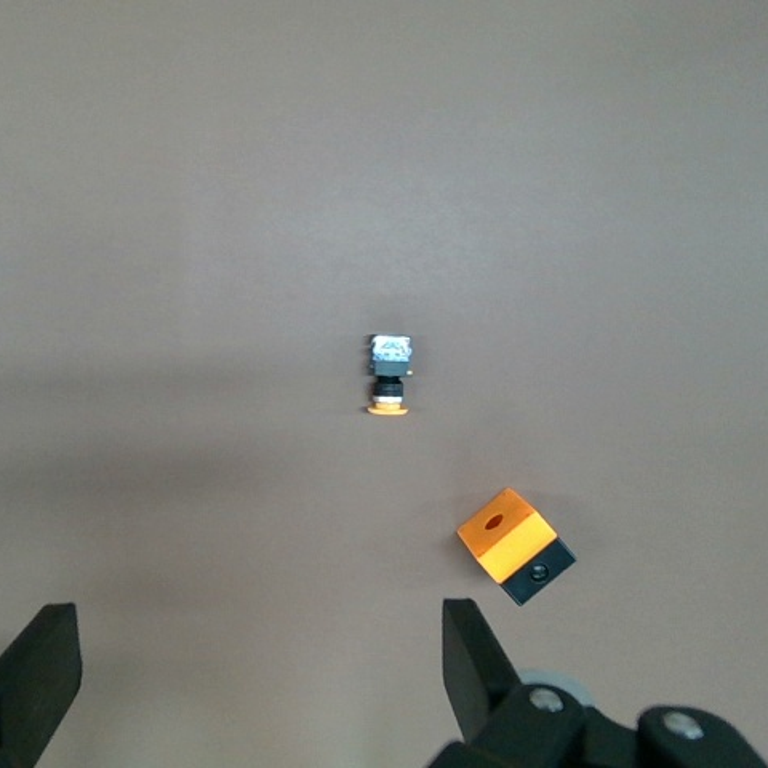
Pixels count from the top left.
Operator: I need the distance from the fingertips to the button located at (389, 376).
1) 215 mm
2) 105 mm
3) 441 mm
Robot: 3)
